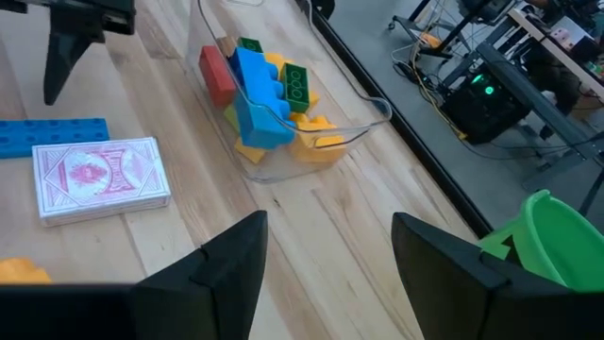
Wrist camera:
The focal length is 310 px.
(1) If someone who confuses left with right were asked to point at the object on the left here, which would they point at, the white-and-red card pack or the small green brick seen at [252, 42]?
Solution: The small green brick
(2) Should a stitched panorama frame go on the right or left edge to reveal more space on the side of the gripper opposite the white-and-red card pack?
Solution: Right
